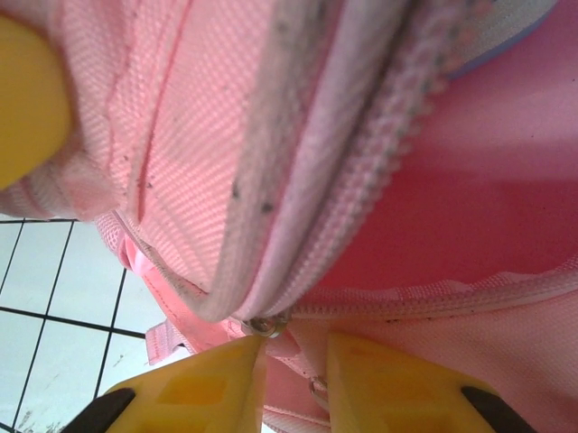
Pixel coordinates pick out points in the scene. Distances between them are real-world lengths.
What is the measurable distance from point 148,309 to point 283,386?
219 mm

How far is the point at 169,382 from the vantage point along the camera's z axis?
67 mm

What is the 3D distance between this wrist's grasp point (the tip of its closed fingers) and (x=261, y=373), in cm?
1.3

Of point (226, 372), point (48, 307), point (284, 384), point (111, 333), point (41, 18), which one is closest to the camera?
point (41, 18)

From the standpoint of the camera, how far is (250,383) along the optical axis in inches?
2.65

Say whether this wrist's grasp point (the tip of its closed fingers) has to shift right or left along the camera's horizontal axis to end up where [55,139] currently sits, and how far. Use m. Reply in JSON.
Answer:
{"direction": "left", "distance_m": 0.035}

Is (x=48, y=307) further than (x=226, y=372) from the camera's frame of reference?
Yes

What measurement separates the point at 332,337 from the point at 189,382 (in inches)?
1.34

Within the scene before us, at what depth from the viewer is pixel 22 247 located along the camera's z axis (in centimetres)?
40.6

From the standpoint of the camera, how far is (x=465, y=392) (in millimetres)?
61

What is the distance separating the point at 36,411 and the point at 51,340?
60mm

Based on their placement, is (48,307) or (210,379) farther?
(48,307)

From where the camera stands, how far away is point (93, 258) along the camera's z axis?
0.340 meters

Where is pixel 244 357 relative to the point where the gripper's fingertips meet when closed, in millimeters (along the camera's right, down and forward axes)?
(-12, -5, -17)

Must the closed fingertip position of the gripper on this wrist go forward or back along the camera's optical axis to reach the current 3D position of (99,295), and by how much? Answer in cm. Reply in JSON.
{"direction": "forward", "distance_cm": 22.8}

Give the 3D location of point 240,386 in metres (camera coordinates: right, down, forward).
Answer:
(-0.009, 0.030, 0.065)

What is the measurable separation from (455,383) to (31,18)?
0.084 meters

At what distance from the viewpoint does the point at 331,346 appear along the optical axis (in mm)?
82

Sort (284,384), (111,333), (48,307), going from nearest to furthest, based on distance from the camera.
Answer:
1. (284,384)
2. (111,333)
3. (48,307)

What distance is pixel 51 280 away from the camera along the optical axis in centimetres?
36.2

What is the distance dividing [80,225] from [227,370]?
357 mm

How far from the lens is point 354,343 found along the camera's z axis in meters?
0.082

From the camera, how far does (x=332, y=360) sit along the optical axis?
7.8cm

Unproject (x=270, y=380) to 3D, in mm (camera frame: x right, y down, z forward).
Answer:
(-5, 46, 102)

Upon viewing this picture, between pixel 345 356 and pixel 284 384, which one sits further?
pixel 284 384

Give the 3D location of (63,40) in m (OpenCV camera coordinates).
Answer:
(-0.028, -0.023, 0.044)

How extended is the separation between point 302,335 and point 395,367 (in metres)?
0.030
